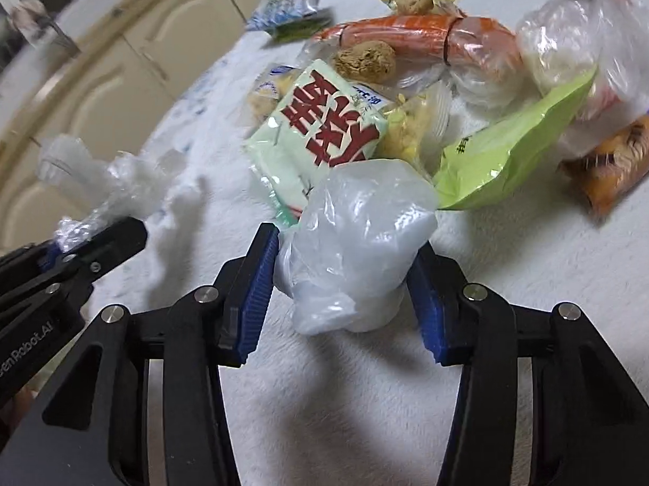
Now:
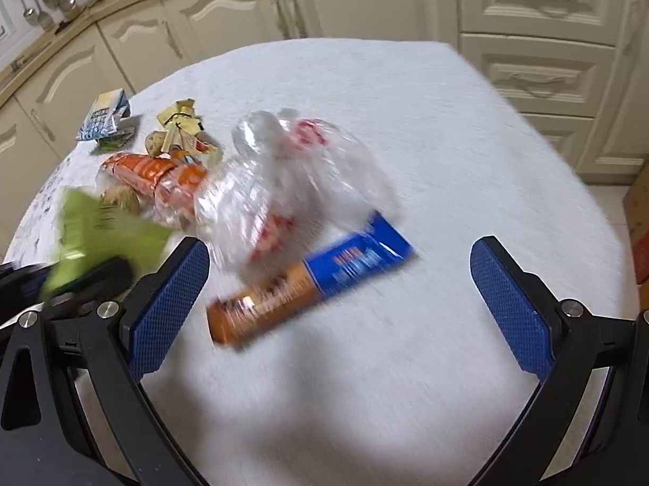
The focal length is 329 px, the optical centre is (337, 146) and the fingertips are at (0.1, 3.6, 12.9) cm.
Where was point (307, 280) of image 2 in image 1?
out of view
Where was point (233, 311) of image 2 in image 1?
[603, 165]
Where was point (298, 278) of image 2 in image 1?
out of view
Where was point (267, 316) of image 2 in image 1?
[637, 168]
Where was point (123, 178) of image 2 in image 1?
[370, 38]
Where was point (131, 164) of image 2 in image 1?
[381, 23]
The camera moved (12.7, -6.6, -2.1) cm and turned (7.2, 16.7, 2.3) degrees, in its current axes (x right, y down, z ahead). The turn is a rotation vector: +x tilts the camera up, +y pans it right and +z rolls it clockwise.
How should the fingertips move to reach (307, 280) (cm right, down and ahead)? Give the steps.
Same point in image 1: out of view, so can't triangulate
Depth ~ 14.4 cm
Right of the camera ~ -1.4 cm
Down from the camera ~ 6.3 cm
From the fingertips = (right, down, depth) - fingertips = (-1.4, 6.3, 14.4) - (0.1, 3.6, 12.9) = (-1.5, 2.7, 1.5) cm
Between the fingers? no
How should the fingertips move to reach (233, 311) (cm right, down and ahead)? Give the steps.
Same point in image 1: (603, 165)
Lens distortion: too large to triangulate
Depth ~ 13.7 cm
Right of the camera ~ -4.9 cm
Down from the camera ~ 7.9 cm
From the fingertips = (right, down, depth) - fingertips = (-4.9, 7.9, 13.7) - (0.1, 3.6, 12.9) = (-5.0, 4.3, 0.8) cm
Between the fingers? no
